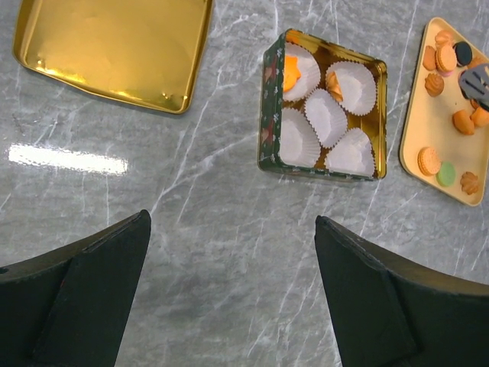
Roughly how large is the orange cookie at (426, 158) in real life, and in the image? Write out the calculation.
Real size: about 4.9 cm
Endpoints: (422, 148), (434, 174)
Apparent size = sqrt((434 - 422)^2 + (174 - 148)^2) = 29 px
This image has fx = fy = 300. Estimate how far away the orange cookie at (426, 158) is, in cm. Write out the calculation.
Distance = focal length * real size / apparent size = 300 * 4.9 / 29 = 50.7 cm
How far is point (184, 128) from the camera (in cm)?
35.2
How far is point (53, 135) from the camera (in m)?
0.30
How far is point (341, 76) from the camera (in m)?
0.43
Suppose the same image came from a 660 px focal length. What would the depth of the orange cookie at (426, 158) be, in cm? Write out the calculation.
Distance = focal length * real size / apparent size = 660 * 4.9 / 29 = 111.5 cm
